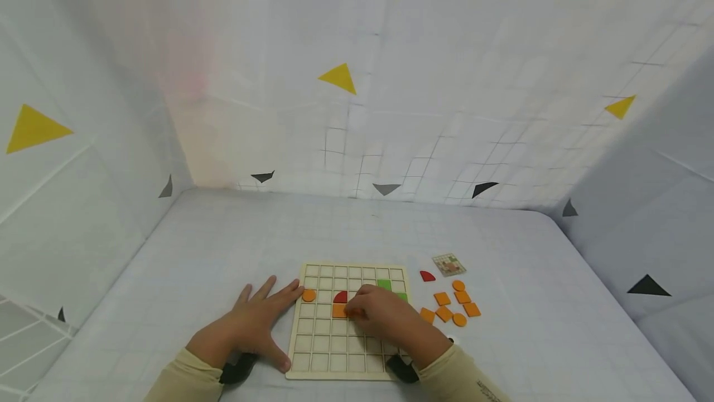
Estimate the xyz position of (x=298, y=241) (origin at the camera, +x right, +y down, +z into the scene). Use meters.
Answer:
(-0.114, 0.095, 0.591)

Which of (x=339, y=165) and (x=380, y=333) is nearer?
(x=380, y=333)

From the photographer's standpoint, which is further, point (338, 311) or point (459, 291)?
point (459, 291)

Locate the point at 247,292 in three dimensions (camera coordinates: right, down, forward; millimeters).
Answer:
(-187, 182, 485)

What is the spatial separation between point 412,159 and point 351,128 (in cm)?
17.2

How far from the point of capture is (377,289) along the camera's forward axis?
0.450m

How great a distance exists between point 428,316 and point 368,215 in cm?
29.2

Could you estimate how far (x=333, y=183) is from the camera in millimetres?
687

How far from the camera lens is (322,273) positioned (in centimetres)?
53.9

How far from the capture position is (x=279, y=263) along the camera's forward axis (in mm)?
542

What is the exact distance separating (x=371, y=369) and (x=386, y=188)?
0.446m

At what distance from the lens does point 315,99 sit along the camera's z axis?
0.507 metres

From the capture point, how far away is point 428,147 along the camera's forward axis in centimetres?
60.9

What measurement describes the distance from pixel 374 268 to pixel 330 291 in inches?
4.39

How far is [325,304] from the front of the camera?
48.9cm

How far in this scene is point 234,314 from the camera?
15.91 inches

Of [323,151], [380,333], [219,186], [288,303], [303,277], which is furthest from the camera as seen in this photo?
[219,186]

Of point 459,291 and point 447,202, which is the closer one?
point 459,291

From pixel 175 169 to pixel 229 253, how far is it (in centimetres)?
26.1

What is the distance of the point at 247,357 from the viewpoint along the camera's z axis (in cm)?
39.5

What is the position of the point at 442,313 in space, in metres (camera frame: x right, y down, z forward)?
(0.176, 0.231, 0.500)

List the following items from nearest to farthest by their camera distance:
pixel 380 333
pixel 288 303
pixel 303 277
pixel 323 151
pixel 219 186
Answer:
pixel 380 333
pixel 288 303
pixel 303 277
pixel 323 151
pixel 219 186

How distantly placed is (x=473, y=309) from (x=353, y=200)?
1.278 ft
